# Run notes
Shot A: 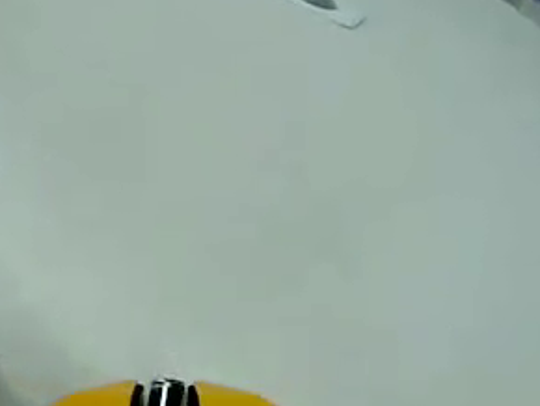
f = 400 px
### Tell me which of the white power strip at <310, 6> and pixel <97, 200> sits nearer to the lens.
pixel <97, 200>

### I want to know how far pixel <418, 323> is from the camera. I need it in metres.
0.164

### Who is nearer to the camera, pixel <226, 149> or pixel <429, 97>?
pixel <226, 149>

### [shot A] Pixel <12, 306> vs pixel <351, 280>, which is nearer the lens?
pixel <12, 306>

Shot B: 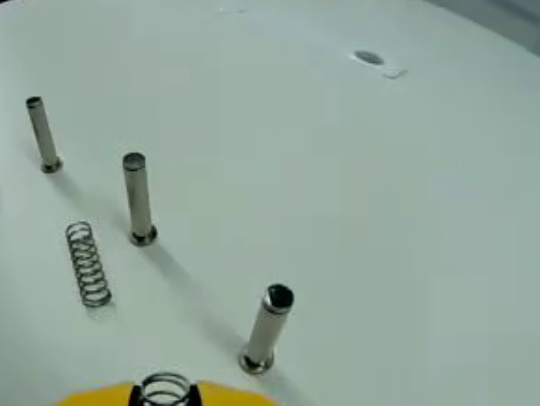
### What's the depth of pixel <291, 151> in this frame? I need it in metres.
0.304

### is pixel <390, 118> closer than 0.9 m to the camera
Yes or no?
Yes

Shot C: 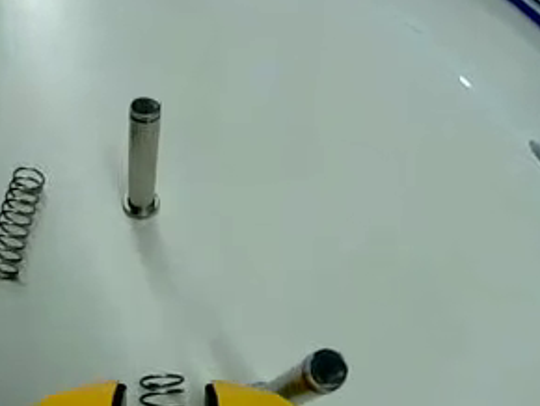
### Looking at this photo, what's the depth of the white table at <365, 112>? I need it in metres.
0.274

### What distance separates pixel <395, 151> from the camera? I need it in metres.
0.256

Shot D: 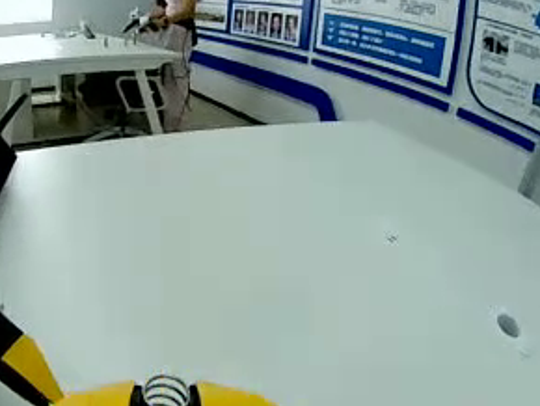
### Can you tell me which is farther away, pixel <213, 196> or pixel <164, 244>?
pixel <213, 196>

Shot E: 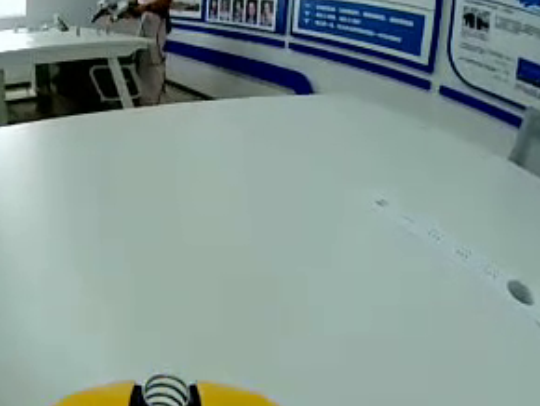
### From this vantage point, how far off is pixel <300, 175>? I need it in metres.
0.530

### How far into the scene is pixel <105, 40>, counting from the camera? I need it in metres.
1.896

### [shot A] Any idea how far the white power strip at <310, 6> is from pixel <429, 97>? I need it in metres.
0.143

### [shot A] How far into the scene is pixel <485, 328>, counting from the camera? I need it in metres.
0.170

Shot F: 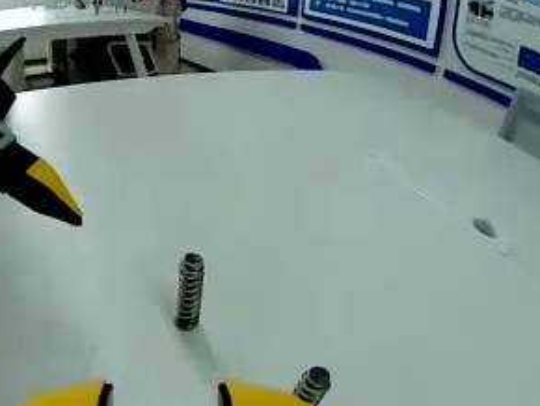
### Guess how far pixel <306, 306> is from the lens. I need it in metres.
0.295

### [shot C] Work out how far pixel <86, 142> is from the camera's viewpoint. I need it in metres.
0.186

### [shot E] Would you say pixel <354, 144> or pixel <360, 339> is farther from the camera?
pixel <354, 144>

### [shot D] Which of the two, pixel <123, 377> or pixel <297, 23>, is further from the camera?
pixel <297, 23>

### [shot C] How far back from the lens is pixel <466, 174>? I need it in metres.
0.268

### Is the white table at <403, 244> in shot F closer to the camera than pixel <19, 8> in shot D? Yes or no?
Yes

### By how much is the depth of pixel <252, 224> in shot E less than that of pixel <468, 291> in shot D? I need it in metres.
0.064

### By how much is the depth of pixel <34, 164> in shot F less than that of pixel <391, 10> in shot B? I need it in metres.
0.511

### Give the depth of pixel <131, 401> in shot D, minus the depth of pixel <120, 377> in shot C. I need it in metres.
-0.041

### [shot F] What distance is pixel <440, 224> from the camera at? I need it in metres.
0.448

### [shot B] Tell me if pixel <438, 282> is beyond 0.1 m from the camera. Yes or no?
Yes

